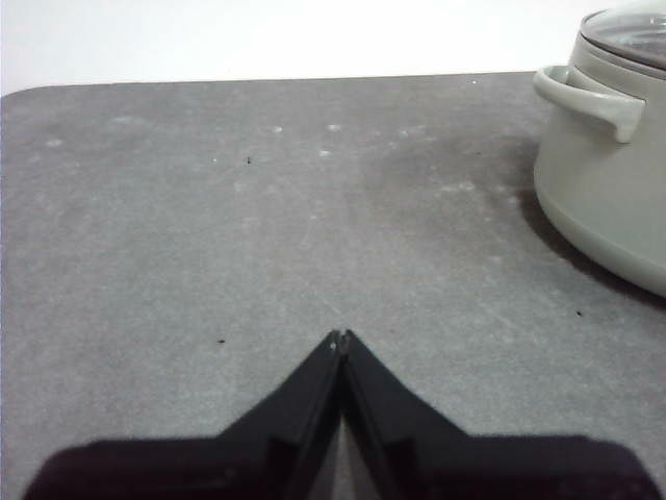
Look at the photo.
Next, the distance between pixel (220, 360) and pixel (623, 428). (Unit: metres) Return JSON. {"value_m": 0.21}
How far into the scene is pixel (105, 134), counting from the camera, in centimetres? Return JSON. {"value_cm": 53}
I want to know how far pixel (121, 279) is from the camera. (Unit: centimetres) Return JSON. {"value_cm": 32}
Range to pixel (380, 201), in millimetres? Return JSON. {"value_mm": 413}
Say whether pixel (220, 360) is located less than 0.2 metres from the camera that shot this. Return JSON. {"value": false}
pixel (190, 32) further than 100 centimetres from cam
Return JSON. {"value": false}
